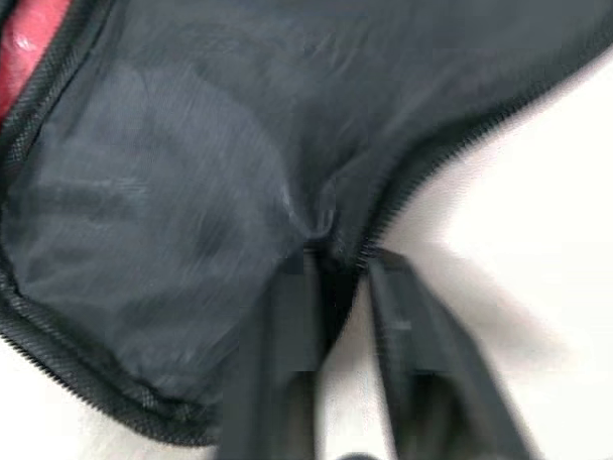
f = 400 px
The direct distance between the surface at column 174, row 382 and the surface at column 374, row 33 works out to 4.3 in.
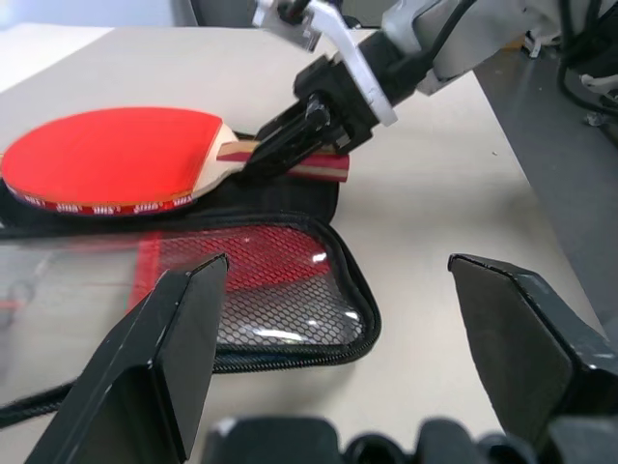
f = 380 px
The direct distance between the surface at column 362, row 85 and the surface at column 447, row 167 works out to 5.5 in.
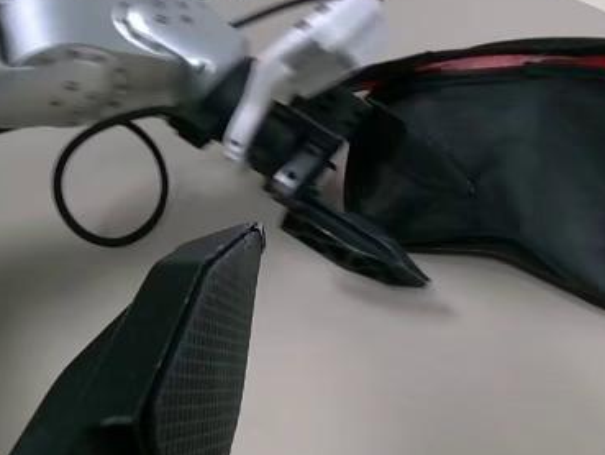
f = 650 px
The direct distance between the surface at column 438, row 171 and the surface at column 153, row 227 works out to 6.3 in.
